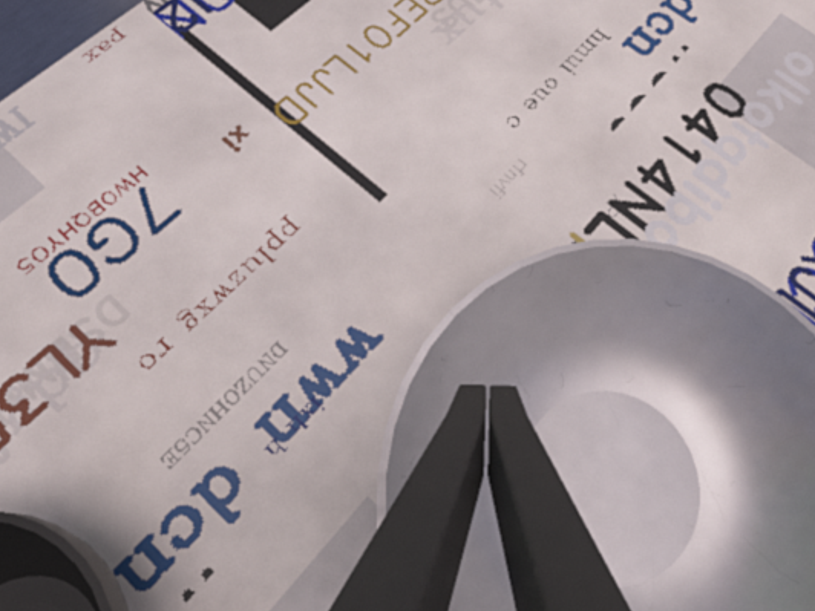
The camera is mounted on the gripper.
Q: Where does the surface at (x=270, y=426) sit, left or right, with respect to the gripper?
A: Left.
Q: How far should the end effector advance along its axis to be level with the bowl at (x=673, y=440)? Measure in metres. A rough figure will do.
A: 0.10 m.
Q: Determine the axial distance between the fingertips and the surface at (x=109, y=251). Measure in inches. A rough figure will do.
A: 5 in.
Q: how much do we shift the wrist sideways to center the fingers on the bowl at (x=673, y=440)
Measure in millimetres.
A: Right 82 mm.
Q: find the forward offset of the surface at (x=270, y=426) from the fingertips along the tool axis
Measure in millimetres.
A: 92 mm.
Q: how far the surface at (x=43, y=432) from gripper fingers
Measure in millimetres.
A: 215 mm.
